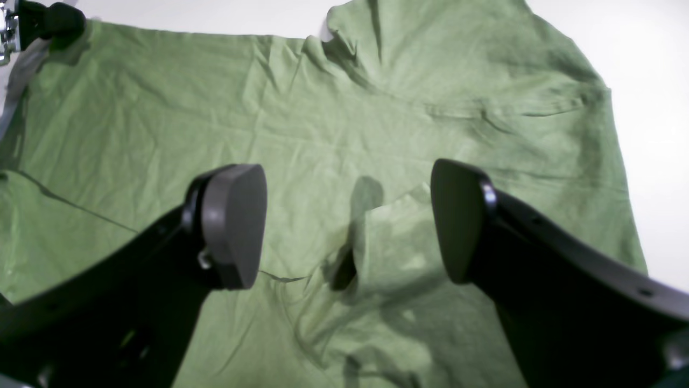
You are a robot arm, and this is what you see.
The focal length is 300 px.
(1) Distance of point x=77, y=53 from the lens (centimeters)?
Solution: I'd say 34.4 centimeters.
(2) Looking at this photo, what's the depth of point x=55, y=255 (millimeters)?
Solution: Roughly 294 millimeters from the viewpoint.
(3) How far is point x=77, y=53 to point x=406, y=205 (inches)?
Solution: approx 16.5 inches
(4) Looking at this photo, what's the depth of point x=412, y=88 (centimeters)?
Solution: Approximately 26.2 centimeters.
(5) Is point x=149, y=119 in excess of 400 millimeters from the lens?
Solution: No
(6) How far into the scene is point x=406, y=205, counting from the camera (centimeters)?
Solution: Close to 24.2 centimeters.
